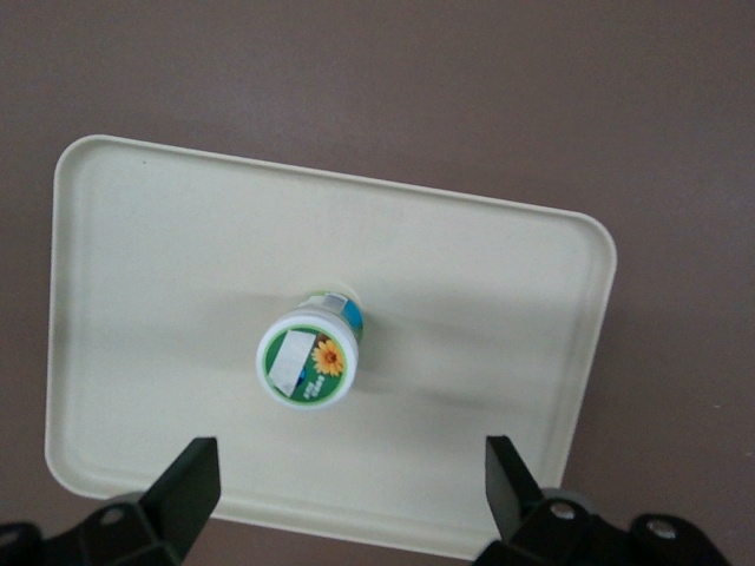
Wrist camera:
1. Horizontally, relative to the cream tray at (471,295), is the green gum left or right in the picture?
Left.
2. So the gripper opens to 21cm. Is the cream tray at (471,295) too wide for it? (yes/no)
Yes.
